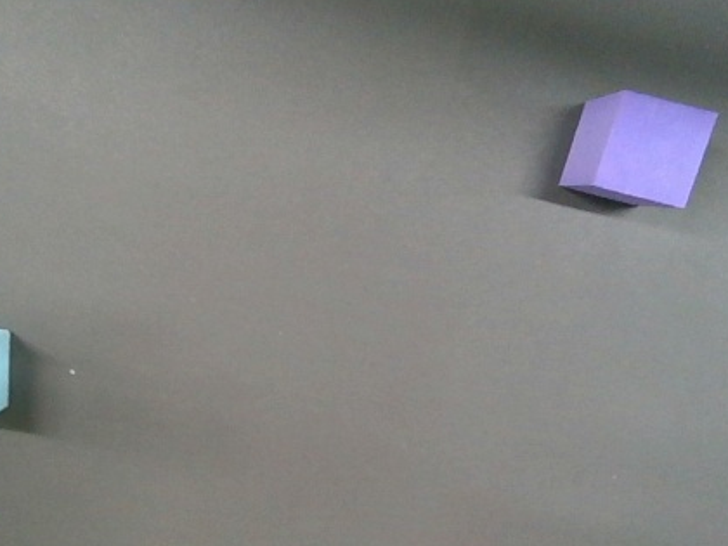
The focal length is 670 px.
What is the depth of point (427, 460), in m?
0.529
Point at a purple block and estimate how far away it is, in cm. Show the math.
Position in the image: (638, 146)
Edges: (575, 133), (700, 165)
Size in pixels = √((700 − 575)² + (165 − 133)²) = 129 px
Physical size ≈ 8.0 cm
Depth = focal length × physical size ÷ size in pixels = 670 × 8.0 ÷ 129 = 41.6 cm
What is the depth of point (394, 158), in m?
0.482
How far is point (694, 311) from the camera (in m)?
0.496
